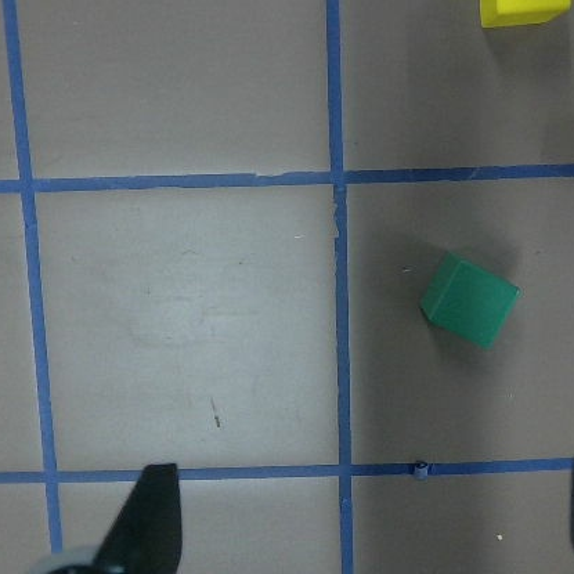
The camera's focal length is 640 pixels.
Which side of the fingers is the green cube on, and how far over?
9.0cm right
the depth at the green cube?
45.1cm
